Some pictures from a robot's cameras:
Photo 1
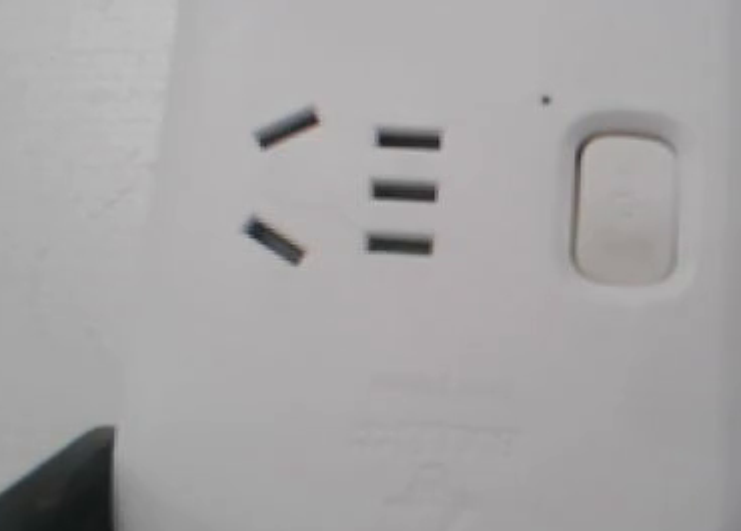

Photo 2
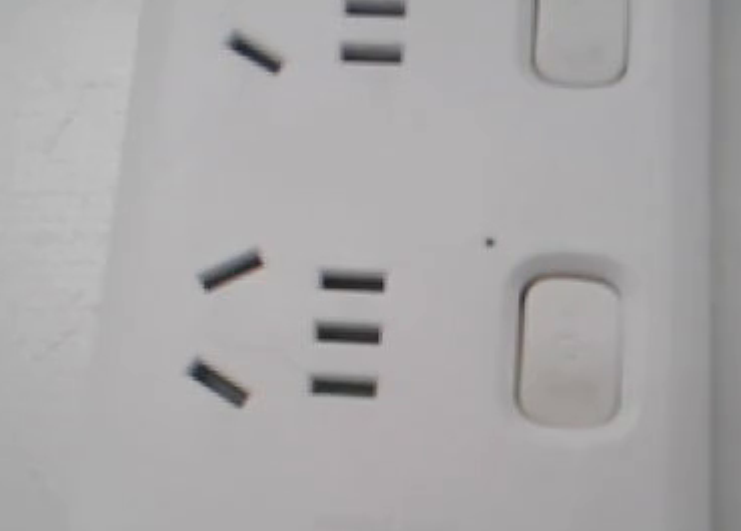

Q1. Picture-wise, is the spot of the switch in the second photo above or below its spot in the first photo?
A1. below

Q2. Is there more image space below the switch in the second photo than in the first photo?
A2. no

